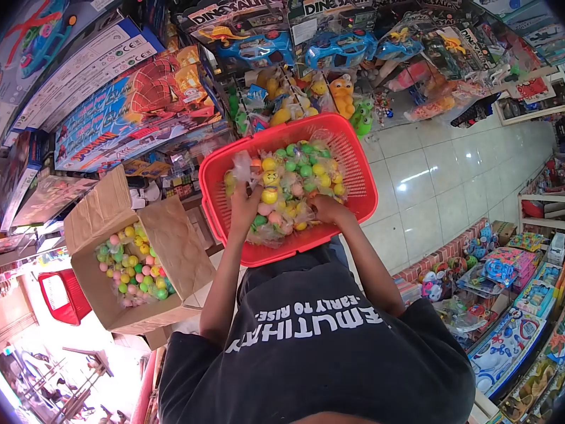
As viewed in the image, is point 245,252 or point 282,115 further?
point 282,115

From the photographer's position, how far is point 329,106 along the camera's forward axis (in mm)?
660

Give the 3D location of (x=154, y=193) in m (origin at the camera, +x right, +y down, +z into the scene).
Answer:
(-0.796, -0.113, 1.182)

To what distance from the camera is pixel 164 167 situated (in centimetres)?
75.1

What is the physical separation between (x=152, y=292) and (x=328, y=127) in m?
0.796

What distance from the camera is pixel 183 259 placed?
0.532 metres

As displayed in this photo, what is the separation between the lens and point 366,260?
41.5 cm

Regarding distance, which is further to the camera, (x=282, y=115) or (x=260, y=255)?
(x=282, y=115)

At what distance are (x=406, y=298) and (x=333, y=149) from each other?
3.575 feet

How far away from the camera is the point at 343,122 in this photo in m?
0.490

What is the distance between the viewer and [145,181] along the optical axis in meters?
0.765

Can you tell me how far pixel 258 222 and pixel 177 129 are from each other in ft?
1.086

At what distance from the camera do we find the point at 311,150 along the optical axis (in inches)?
24.86

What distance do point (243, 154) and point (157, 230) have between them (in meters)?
0.300

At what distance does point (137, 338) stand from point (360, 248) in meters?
1.496

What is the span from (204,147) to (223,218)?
25.53 inches

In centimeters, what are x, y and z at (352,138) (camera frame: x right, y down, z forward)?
(17.3, -18.2, 50.1)

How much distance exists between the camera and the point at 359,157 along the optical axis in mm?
511

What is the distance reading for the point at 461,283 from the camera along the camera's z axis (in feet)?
3.371

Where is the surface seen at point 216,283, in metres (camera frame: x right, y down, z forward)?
(-0.134, 0.147, 0.414)
